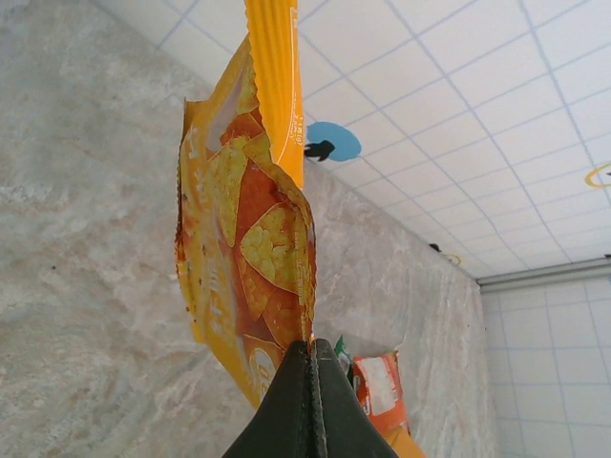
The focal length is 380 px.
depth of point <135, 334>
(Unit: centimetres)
Point <135, 334> has a depth from the camera of 28.2cm.

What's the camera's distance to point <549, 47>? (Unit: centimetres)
The camera sees point <549, 47> at a depth of 35.8cm.

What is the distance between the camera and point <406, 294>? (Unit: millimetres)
The estimated depth of point <406, 294> from the camera is 607mm.

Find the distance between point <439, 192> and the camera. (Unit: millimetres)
Point <439, 192> sits 599mm from the camera.

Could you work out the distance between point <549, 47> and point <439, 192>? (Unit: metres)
Between point <549, 47> and point <439, 192>, the distance is 0.268m.

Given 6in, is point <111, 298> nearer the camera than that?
no

